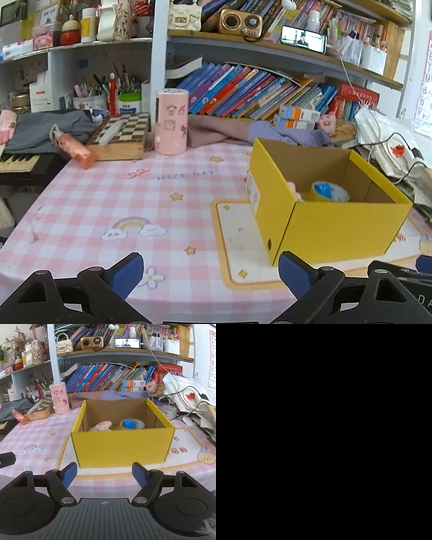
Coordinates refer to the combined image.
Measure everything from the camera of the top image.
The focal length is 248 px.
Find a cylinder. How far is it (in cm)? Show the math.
Position in the image: (170, 122)
Edge pixels: (157, 121), (187, 123)
Size in the image = √((187 − 157)² + (123 − 121)²) = 30 px
Actual size ≈ 7.2 cm
Depth = focal length × actual size / size in the image = 248 × 7.2 / 30 = 59.5 cm
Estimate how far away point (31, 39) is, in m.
0.568
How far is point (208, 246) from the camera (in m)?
0.354
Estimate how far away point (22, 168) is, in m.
0.466
